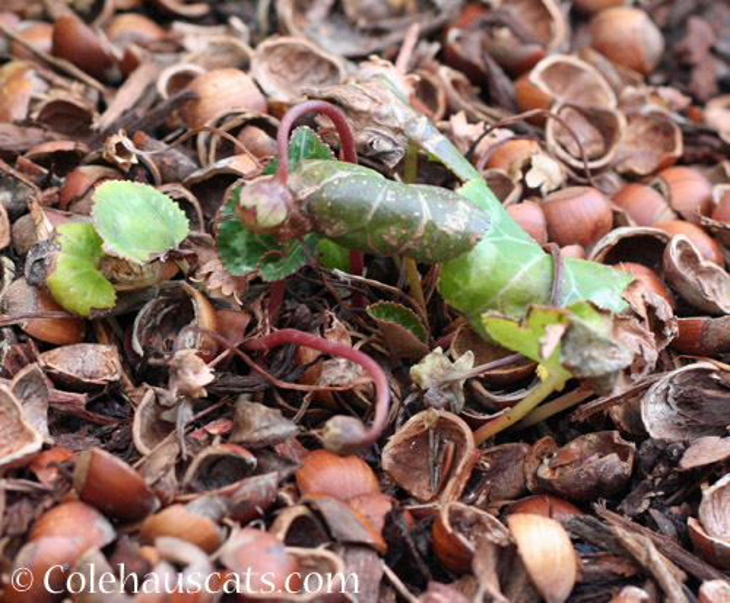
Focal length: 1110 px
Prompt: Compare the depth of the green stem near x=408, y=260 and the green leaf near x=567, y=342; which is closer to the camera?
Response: The green leaf.

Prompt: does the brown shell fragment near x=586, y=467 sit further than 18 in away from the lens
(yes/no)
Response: No.

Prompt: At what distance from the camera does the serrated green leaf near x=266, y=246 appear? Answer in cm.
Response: 22.2 cm.

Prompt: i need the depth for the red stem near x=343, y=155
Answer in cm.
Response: 22.2 cm.

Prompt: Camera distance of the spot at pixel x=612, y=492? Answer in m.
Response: 0.221 m.

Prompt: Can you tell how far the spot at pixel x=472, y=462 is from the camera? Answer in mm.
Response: 217 mm.

